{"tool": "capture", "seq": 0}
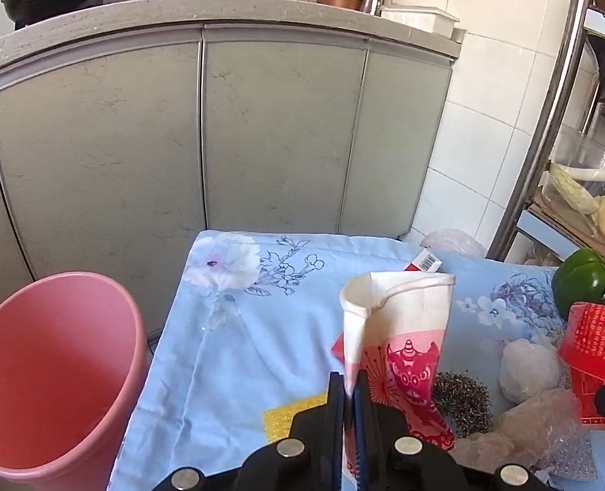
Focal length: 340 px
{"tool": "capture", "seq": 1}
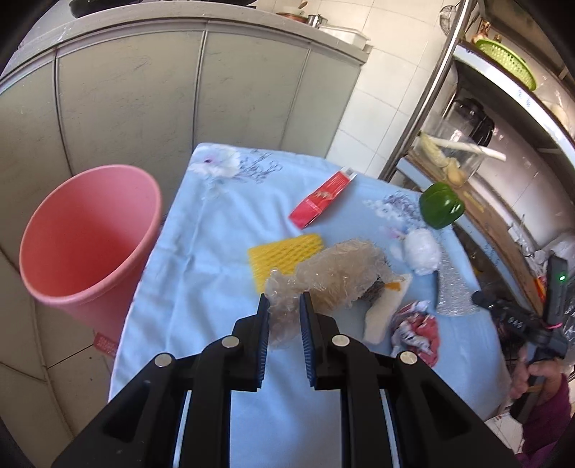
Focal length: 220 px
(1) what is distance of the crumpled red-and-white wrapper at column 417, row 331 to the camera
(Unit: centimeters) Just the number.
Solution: 17.0
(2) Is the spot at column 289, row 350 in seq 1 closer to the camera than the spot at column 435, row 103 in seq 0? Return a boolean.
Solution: true
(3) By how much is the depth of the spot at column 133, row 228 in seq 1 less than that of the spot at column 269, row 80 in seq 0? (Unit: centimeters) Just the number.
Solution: 30.9
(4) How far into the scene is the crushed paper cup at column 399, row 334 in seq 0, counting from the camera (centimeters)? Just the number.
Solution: 11.8
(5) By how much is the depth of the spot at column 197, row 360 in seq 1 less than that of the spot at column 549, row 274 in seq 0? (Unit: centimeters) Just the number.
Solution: 28.3
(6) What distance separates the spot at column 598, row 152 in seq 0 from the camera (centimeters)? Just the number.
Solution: 41.3
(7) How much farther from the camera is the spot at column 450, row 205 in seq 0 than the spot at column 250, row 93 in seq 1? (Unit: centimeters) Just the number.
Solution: 47.5
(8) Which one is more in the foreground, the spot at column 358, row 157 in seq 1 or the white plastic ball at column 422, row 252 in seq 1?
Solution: white plastic ball at column 422, row 252 in seq 1
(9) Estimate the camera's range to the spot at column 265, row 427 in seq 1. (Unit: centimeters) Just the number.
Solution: 12.3
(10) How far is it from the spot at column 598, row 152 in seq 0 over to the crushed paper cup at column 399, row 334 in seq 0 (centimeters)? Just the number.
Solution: 59.9
